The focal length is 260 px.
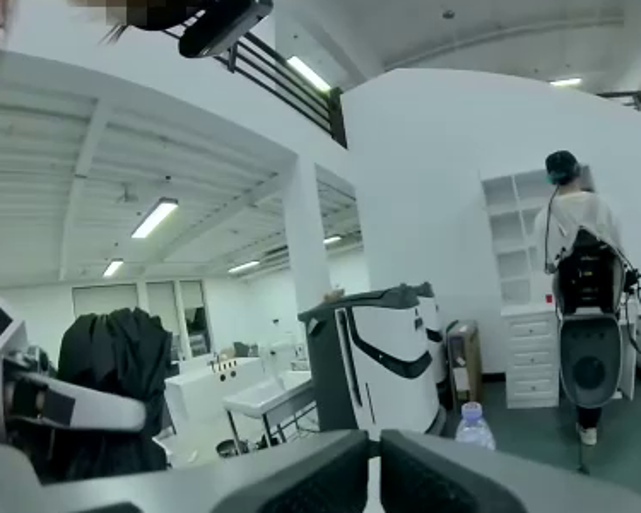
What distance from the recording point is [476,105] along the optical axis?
2235mm

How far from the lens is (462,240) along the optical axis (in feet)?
7.327

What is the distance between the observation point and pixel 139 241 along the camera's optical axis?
4128 millimetres

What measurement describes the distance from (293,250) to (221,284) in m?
4.318

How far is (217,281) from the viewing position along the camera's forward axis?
233.48 inches

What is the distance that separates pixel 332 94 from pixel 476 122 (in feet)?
6.574

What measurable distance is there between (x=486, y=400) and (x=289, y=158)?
8.880 ft

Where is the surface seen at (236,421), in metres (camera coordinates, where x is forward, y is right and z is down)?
(2.924, -1.171, 2.067)

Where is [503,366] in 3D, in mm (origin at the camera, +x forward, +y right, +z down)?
(1868, 1692, 1000)

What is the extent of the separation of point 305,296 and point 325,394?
868 mm

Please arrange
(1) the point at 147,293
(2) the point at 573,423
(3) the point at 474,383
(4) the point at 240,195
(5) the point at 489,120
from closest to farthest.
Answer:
(2) the point at 573,423 < (3) the point at 474,383 < (5) the point at 489,120 < (4) the point at 240,195 < (1) the point at 147,293

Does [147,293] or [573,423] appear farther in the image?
[147,293]

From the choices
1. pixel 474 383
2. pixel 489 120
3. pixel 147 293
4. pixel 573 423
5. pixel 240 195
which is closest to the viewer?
pixel 573 423

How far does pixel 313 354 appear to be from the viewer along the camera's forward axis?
147.4 centimetres

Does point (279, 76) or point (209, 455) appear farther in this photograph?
point (279, 76)

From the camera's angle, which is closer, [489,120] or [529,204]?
[529,204]

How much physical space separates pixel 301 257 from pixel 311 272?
16.7 centimetres

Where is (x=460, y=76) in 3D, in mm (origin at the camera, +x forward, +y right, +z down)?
(2351, 1412, -2060)

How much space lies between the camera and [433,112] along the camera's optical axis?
251.0 cm

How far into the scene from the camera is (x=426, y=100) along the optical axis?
8.429 ft

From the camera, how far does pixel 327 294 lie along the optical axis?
164.4cm

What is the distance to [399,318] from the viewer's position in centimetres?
125.3

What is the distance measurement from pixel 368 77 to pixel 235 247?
419.7 centimetres
